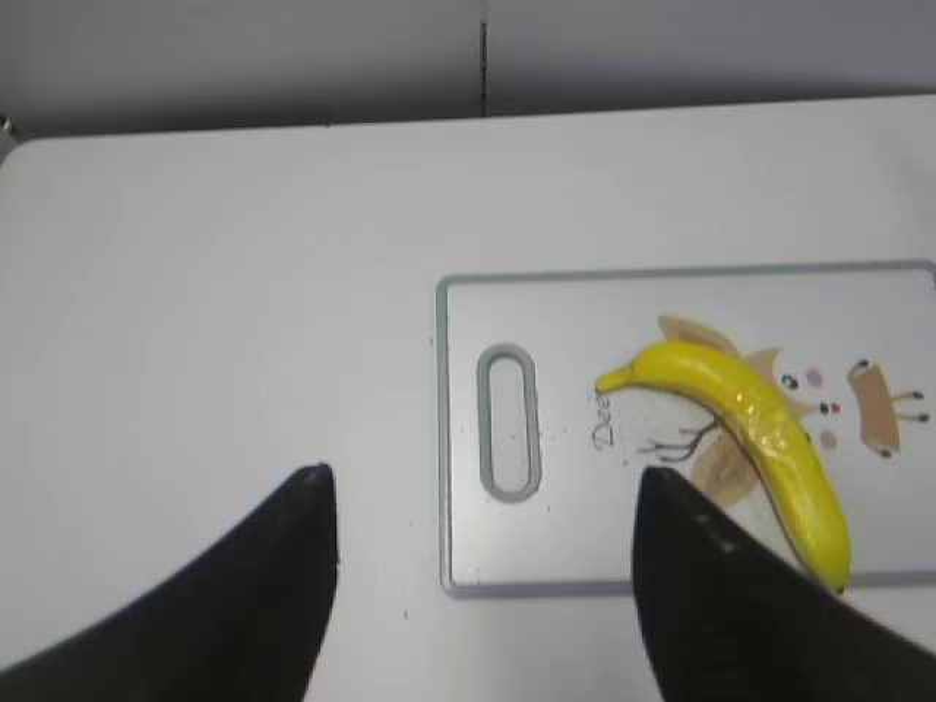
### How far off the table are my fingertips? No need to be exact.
359 mm.

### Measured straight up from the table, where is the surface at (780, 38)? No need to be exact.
40 mm.

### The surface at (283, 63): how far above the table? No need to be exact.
35 mm.

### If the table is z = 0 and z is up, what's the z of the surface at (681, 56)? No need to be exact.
23 mm.

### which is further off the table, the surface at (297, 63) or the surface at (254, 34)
The surface at (254, 34).

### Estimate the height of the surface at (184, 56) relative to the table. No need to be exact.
47 mm.

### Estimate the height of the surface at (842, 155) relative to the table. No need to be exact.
0 mm.

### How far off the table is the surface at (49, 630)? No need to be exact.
0 mm.

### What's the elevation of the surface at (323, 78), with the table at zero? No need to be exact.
17 mm.

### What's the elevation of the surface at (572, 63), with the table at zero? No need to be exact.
20 mm.

